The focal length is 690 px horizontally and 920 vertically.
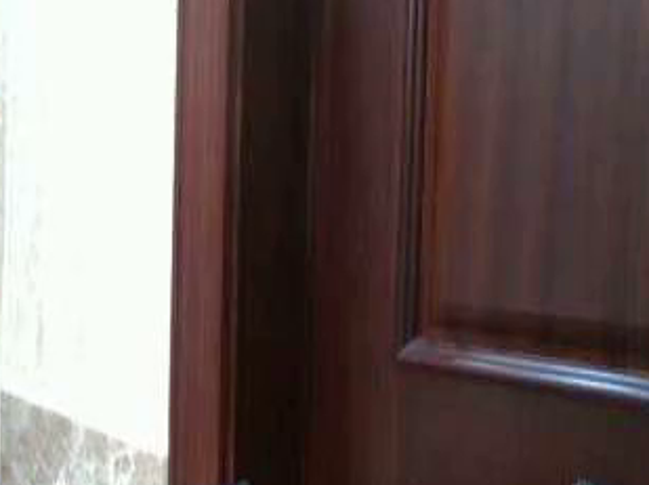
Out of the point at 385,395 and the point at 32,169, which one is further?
the point at 32,169

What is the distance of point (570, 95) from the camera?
21.91 inches

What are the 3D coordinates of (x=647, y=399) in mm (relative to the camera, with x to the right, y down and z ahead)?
(251, 91, 508)

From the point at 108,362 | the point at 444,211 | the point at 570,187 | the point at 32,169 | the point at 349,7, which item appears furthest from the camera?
the point at 32,169

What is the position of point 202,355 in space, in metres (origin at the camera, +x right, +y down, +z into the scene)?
(-0.117, 0.082, 0.662)

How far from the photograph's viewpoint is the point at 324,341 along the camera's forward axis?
28.19 inches

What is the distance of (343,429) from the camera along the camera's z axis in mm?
698

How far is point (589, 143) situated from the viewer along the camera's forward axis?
54.5cm

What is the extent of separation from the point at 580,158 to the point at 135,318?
486 millimetres

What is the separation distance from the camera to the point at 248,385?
67.4 centimetres

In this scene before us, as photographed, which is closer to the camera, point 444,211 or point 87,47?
point 444,211

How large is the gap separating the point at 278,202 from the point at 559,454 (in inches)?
12.82

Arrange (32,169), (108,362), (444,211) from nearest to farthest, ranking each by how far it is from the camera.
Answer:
(444,211) → (108,362) → (32,169)

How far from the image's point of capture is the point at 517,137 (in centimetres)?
58.6

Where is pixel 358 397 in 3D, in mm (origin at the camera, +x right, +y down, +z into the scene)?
(34, 118, 687)

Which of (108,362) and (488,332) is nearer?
(488,332)

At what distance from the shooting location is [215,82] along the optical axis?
65.9 centimetres

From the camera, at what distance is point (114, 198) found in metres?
0.800

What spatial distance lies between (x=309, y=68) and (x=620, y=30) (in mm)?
314

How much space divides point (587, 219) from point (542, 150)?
0.196 feet

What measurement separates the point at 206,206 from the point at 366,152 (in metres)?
0.163

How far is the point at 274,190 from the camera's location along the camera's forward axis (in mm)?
690

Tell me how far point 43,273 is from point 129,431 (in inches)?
9.28
